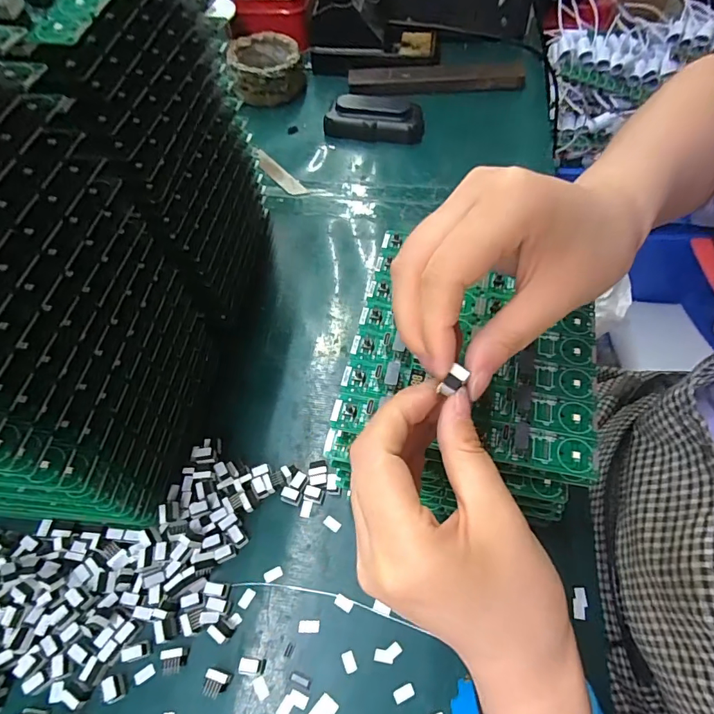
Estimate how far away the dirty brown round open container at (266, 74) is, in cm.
53.8
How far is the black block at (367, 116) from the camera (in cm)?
50.4
